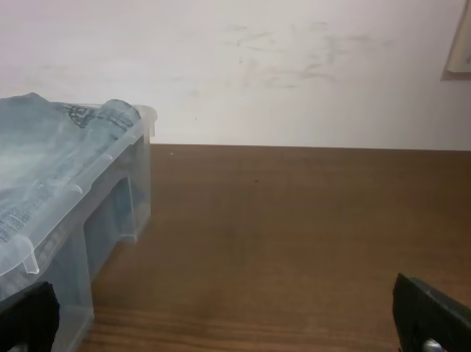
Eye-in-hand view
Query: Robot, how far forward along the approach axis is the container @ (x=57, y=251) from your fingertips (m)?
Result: Looks like 0.101 meters.
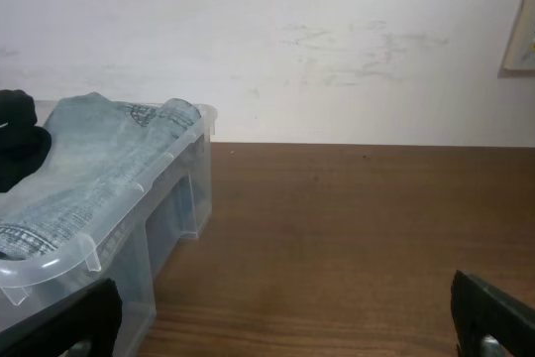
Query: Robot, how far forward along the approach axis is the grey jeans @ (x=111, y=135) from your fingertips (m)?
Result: Looks like 0.251 meters.
